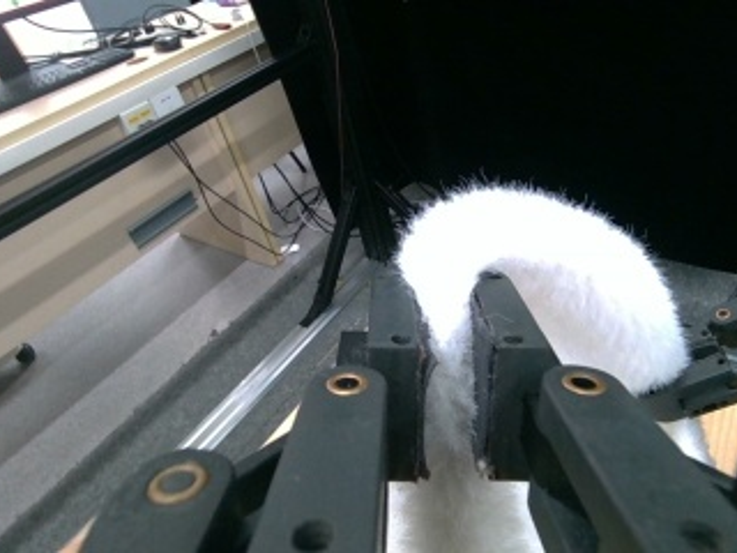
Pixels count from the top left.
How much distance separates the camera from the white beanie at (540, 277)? 0.5 feet
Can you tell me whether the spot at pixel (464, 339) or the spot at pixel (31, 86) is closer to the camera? the spot at pixel (464, 339)
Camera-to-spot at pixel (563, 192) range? 4.4 feet
